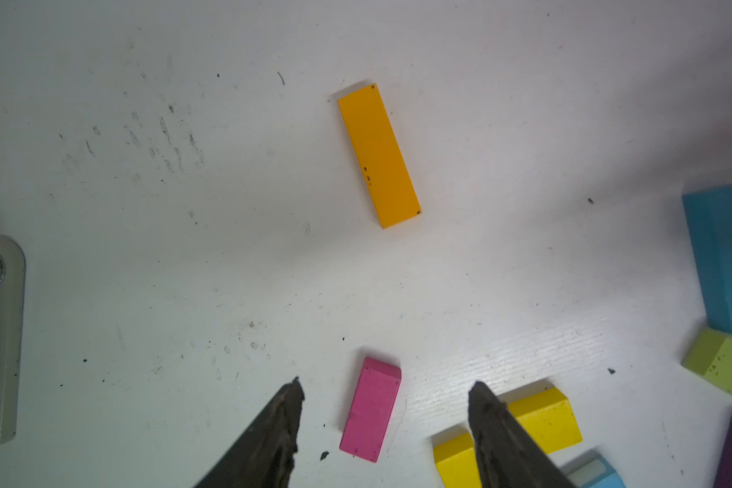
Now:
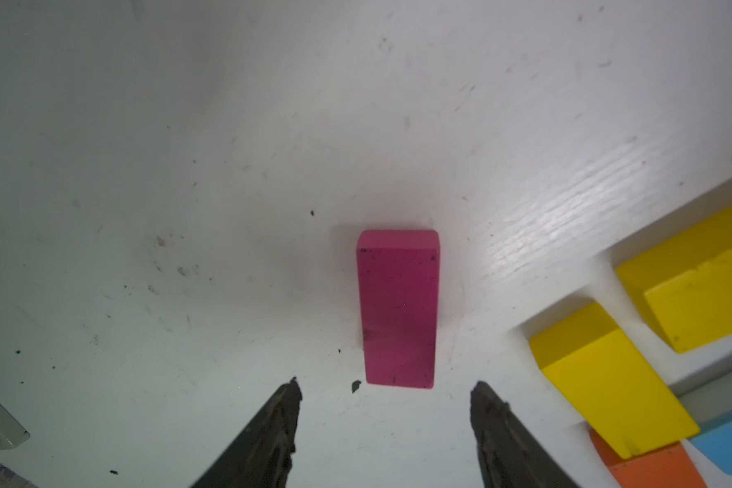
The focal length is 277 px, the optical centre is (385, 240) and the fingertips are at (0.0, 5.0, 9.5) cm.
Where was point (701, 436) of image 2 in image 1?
out of view
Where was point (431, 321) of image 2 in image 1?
[386, 419]
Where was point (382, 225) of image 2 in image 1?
[376, 357]
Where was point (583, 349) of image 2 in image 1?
[457, 455]
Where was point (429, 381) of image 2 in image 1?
[375, 459]
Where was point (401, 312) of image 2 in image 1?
[373, 407]
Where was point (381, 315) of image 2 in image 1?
[362, 406]
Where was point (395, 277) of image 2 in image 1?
[377, 386]
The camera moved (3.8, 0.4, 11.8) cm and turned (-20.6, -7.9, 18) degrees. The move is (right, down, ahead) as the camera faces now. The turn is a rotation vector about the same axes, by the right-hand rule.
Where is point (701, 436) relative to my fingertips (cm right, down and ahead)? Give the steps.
Same point in image 1: out of view, so can't triangulate
Depth by eye: about 10.8 cm
Right of the camera: about 12.3 cm
Down from the camera: about 7.2 cm
Offset = (right, down, depth) - fingertips = (12.3, 7.2, 10.8) - (0.0, 5.0, 9.5) = (12.3, 2.2, 1.3) cm
Between the fingers? no
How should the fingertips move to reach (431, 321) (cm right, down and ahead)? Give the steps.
Same point in image 1: (386, 419)
Lens distortion: small, but non-square pixels can throw off triangulation
Depth by eye: about 10.1 cm
Right of the camera: about 1.7 cm
Down from the camera: about 2.8 cm
Offset = (right, down, depth) - fingertips = (1.7, 2.8, 10.1) - (0.0, 5.0, 9.5) = (1.7, -2.2, 0.6) cm
Between the fingers? no
